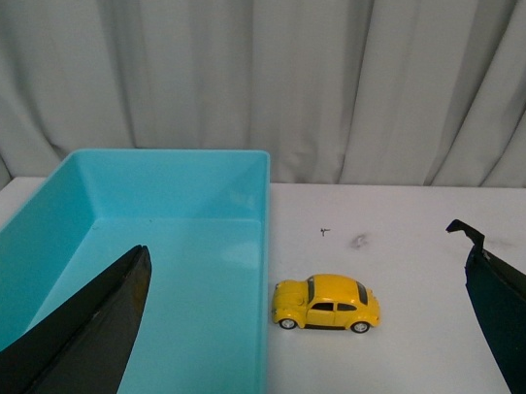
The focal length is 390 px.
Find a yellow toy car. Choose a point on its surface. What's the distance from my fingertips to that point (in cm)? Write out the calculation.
Where the fingertips would meet: pixel (299, 248), depth: about 10.2 cm
Yellow toy car: pixel (327, 301), depth: about 36.2 cm
Forward = object depth - fingertip depth = 36.2 - 10.2 = 26.0 cm
Right of the fingertips: about 4.9 cm
Down from the fingertips: about 10.5 cm
Distance = sqrt(forward^2 + right^2 + down^2) = sqrt(26.0^2 + 4.9^2 + 10.5^2) = 28.5 cm
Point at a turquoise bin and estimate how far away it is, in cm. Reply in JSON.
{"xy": [200, 352], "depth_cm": 35.5}
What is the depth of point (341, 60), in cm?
47.7
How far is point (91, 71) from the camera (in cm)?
47.5
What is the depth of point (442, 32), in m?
0.443
